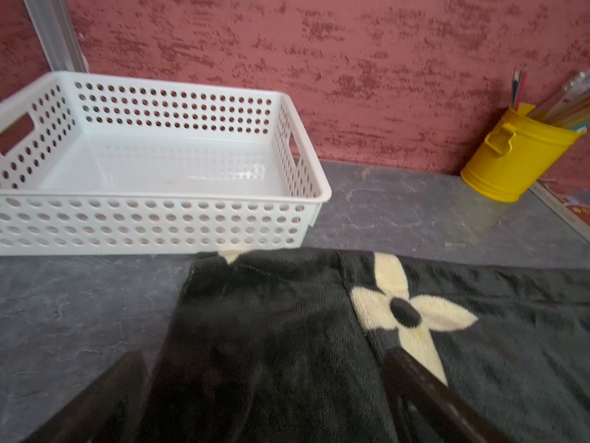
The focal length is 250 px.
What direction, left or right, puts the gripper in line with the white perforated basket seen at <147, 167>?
Left.
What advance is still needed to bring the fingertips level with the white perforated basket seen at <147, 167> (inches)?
11.3 in.
